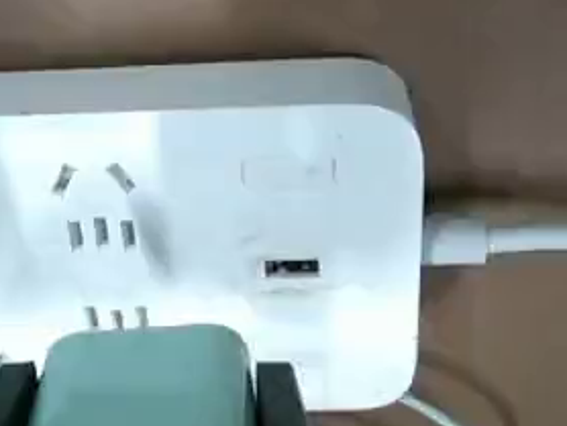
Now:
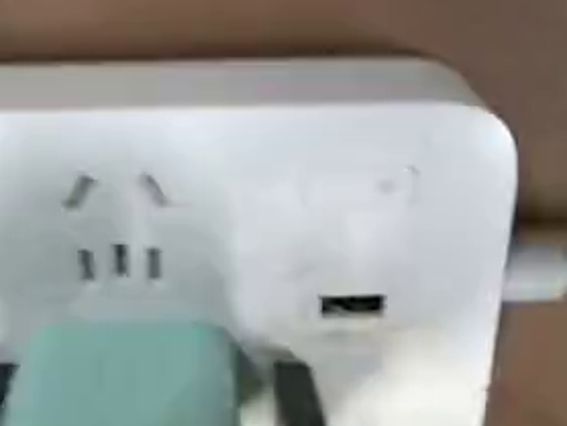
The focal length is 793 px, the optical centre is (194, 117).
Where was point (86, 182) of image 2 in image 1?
[70, 170]
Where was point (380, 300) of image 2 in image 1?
[315, 264]
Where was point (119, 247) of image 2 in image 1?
[99, 220]
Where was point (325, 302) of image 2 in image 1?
[268, 265]
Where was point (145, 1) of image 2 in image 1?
[124, 17]
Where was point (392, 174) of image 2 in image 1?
[316, 162]
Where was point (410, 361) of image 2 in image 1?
[347, 313]
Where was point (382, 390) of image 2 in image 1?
[325, 336]
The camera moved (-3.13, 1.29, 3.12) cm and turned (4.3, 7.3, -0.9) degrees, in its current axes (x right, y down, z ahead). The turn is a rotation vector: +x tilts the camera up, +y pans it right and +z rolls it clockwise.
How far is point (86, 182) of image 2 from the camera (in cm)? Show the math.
In image 1: (70, 170)
Lens distortion: small
Corrected for the turn = (70, 170) rotated by (-4.3, -7.3, 0.9) degrees = (-39, 230)
Parallax in x = -39 - 86 = -125 px
Pixels from centre = -39 - 194 = -233 px
Depth = (focal length × move right - pixels from centre × move ahead) / parallax = (793 × (-3.13) - (-233) × 3.12) / (-125) = (-2482.09 - (-726.96)) / (-125) = -1755.13 / (-125) = 14.0 cm
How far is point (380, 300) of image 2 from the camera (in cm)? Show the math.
In image 1: (315, 264)
Lens distortion: small
Corrected for the turn = (315, 264) rotated by (-4.3, -7.3, 0.9) degrees = (211, 326)
Parallax in x = 211 - 380 = -169 px
Pixels from centre = 211 - 194 = 17 px
Depth = (focal length × move right - pixels from centre × move ahead) / parallax = (793 × (-3.13) - 17 × 3.12) / (-169) = (-2482.09 - 53.04) / (-169) = -2535.13 / (-169) = 15.0 cm
